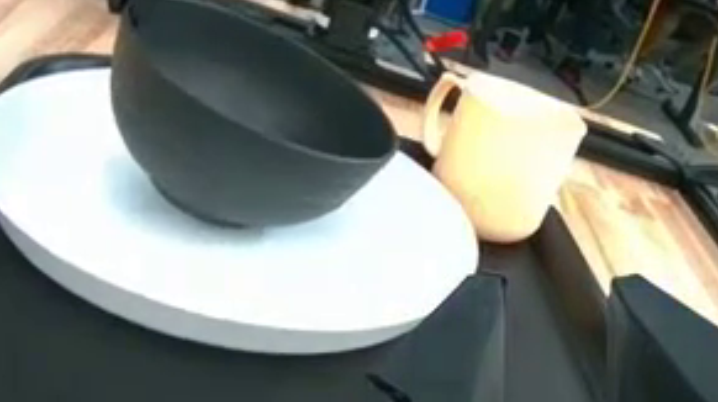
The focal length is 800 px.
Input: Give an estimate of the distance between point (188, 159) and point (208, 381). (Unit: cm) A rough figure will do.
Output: 10 cm
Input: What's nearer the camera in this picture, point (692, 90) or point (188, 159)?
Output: point (188, 159)
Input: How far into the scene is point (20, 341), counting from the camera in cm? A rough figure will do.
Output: 33 cm
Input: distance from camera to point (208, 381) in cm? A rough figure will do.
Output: 34 cm
